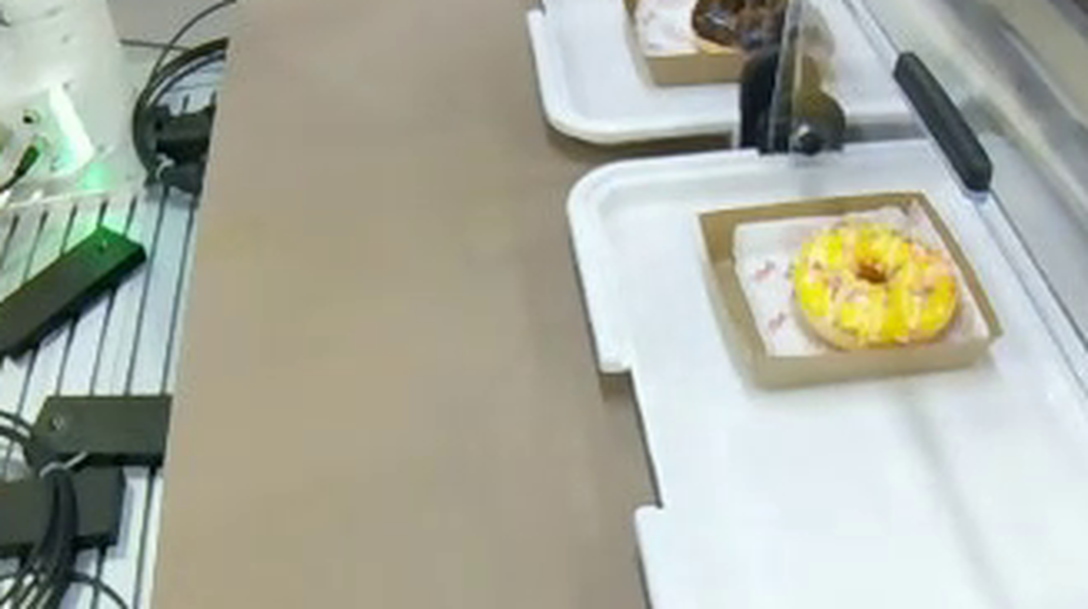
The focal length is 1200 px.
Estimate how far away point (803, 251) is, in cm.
68.0
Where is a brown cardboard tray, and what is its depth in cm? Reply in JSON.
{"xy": [773, 371], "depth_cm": 63.3}
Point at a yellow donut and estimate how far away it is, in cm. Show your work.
Pixel: (870, 281)
Opposite edges: (793, 284), (956, 284)
Span in the image = 956 - 793 = 163 px
Actual span ≈ 9.3 cm
Distance from the camera = focal length × actual span / span in the image = 1200 × 9.3 / 163 = 68.5 cm
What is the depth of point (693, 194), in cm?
73.7
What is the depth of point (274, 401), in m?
0.656
